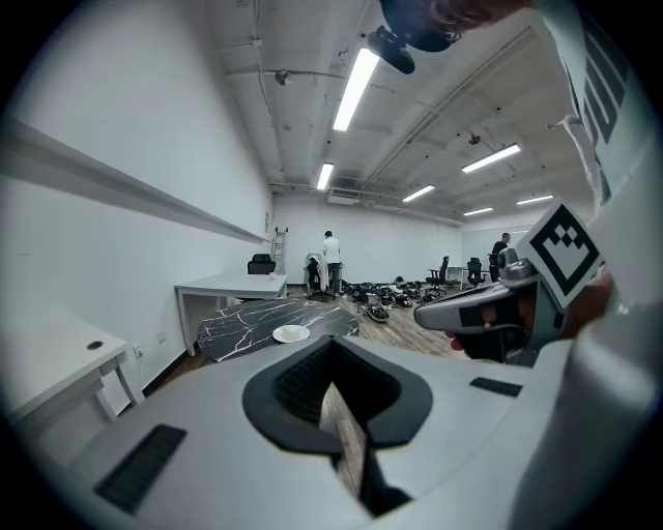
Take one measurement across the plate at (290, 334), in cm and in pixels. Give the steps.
Physical size ≈ 15.7 cm
Edge pixels: (272, 334), (310, 334)
Size in pixels = 310 − 272 = 38 px
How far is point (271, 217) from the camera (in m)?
4.740
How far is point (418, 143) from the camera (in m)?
2.620
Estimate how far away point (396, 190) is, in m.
4.904
